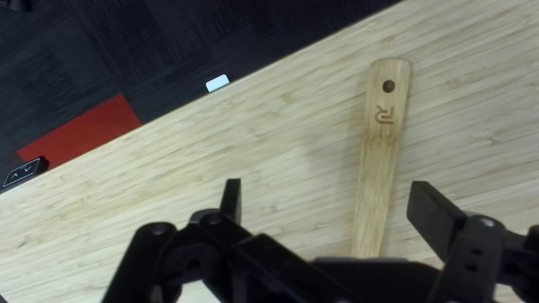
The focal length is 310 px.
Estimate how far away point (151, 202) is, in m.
0.279
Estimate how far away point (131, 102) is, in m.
1.129
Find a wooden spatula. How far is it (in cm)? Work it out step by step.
Pixel: (388, 76)
Edges: (360, 156), (396, 160)
Span in pixels = √((396 − 360)² + (160 − 156)²) = 36 px
True span ≈ 2.3 cm
Depth = focal length × true span ÷ span in pixels = 310 × 2.3 ÷ 36 = 19.8 cm
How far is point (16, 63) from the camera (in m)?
1.120
